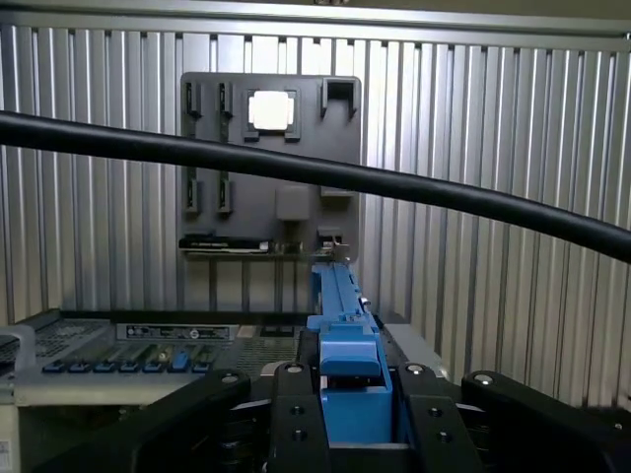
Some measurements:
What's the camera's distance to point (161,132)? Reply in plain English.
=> Seen from the camera, point (161,132) lies at a depth of 44.7 centimetres.
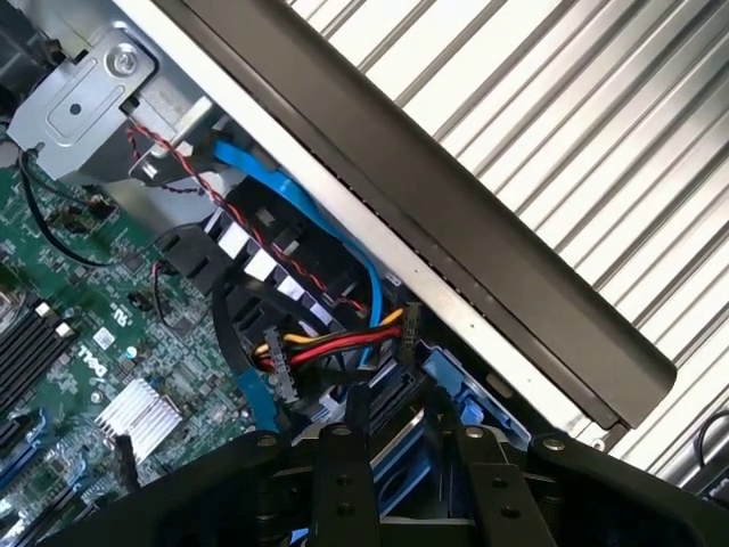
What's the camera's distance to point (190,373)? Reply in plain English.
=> Seen from the camera, point (190,373) lies at a depth of 32.2 centimetres.
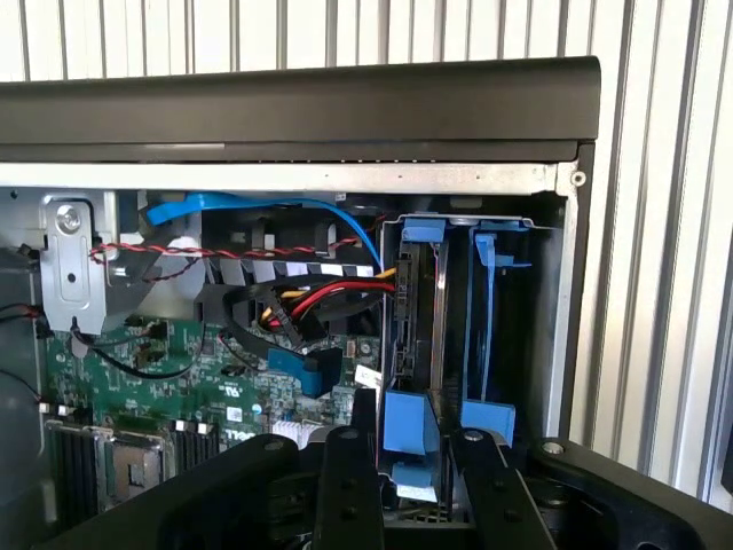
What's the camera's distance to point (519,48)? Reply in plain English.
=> Seen from the camera, point (519,48) lies at a depth of 31.6 centimetres.
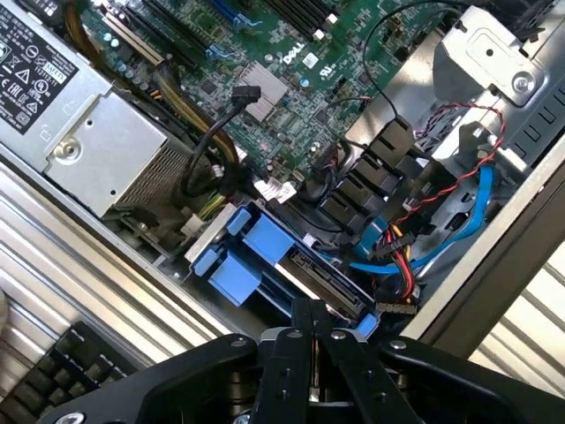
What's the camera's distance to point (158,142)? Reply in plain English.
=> Seen from the camera, point (158,142) lies at a depth of 20.5 centimetres.
